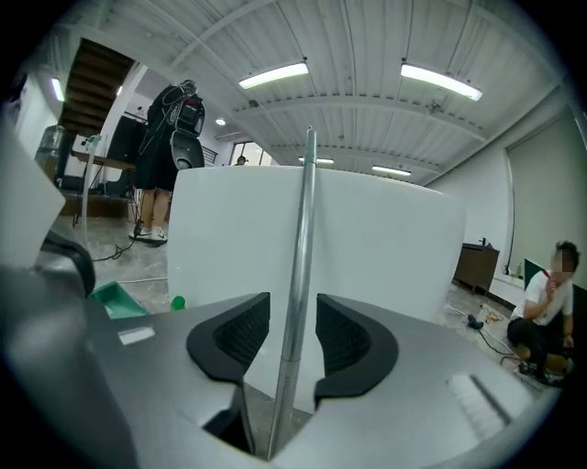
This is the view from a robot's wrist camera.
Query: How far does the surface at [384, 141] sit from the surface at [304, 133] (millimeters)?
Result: Around 2029 mm.
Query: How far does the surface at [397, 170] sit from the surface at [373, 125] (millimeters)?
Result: Around 1664 mm.
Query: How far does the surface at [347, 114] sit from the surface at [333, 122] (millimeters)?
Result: Around 400 mm.
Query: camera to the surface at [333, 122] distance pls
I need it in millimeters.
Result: Around 2520 mm.
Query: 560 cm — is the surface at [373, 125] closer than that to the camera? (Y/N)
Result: Y.
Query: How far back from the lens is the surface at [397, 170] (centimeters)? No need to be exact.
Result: Around 318 cm.
